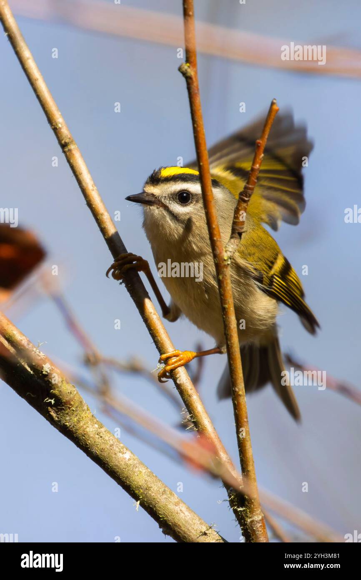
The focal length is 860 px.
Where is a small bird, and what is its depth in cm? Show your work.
Location: (250, 257)
Edge pixels: (229, 137), (229, 394)
Apparent size = 394 - 137 = 257 px
Physical size ≈ 7.5 cm
Distance from the camera = focal length × physical size / apparent size = 860 × 7.5 / 257 = 25.1 cm
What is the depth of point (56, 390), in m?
0.150
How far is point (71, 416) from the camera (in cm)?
15.2
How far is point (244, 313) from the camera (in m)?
0.243
